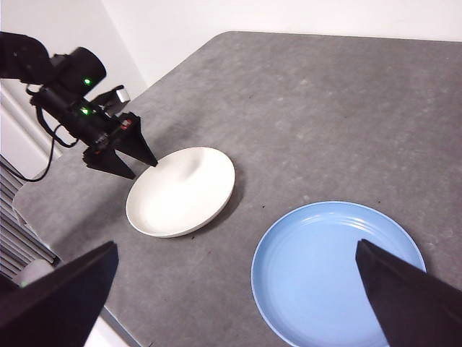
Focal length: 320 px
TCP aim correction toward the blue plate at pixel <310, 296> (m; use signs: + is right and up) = (0.088, -0.209)
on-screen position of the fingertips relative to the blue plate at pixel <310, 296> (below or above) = above
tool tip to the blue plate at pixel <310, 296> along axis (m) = 0.207
